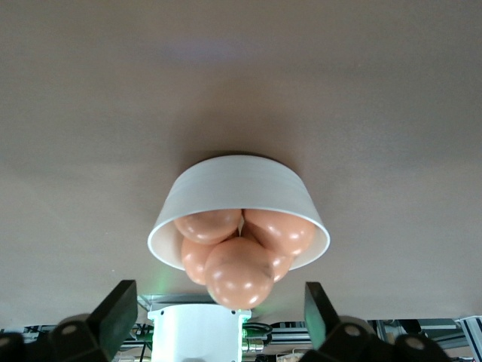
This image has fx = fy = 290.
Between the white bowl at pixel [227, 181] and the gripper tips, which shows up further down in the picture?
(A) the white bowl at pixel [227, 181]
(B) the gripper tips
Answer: B
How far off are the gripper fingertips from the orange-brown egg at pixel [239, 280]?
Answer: 0.011 meters
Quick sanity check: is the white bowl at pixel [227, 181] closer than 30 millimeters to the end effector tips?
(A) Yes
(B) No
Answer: B
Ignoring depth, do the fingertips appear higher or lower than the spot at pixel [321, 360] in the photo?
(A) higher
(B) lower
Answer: A
